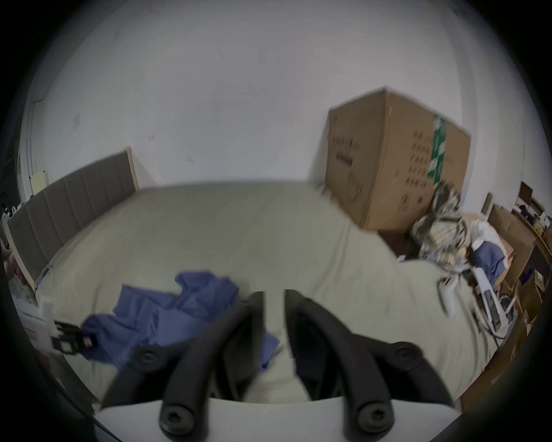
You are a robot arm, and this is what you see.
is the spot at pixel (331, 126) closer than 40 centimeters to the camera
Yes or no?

no

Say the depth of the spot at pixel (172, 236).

The camera is 48.7 centimeters from the spot at pixel (172, 236).

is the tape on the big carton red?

no, it's green and white

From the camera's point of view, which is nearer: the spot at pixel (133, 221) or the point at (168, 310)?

The point at (168, 310) sits closer.

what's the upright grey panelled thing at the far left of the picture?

It looks like a padded grey headboard at the end of the bed.

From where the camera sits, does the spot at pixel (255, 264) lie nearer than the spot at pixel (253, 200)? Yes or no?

yes

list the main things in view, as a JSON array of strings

["black gripper fingers", "crumpled blue cloth", "bed with pale sheet", "grey padded headboard", "large cardboard box", "pile of fabric", "white wall", "second gripper at left edge"]

